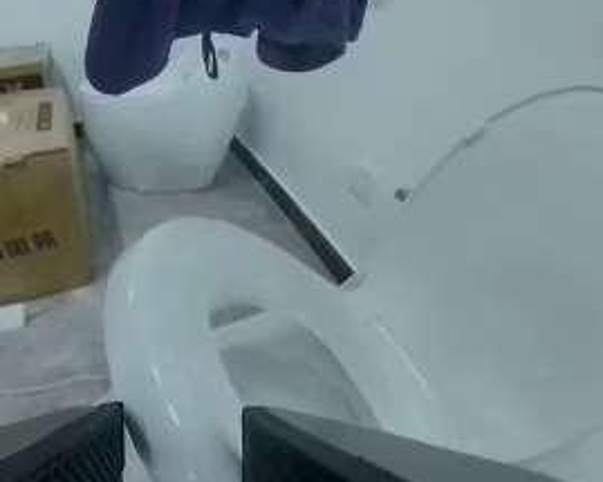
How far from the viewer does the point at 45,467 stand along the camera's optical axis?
5.1cm

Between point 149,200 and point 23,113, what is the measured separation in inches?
23.73

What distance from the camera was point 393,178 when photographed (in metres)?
0.930

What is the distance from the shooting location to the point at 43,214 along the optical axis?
25.02 inches

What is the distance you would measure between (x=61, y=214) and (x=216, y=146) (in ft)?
2.337

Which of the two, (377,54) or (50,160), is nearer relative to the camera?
(50,160)

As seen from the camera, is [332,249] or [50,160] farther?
[332,249]

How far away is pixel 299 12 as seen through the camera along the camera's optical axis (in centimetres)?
13.7

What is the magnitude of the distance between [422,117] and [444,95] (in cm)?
7.9

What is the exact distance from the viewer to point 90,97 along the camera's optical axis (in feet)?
3.151

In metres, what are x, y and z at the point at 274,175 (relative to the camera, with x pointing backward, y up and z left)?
(-1.431, 0.274, 0.106)

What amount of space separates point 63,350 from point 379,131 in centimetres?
101.8

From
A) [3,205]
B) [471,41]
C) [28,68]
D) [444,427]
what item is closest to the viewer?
[444,427]

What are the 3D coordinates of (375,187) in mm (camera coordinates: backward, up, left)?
(-984, 149, -210)

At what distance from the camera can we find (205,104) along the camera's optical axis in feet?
3.608

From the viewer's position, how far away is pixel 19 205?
58.1 cm

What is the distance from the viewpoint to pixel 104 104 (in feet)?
3.166

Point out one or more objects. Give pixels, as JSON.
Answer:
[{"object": "seat", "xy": [182, 335]}]
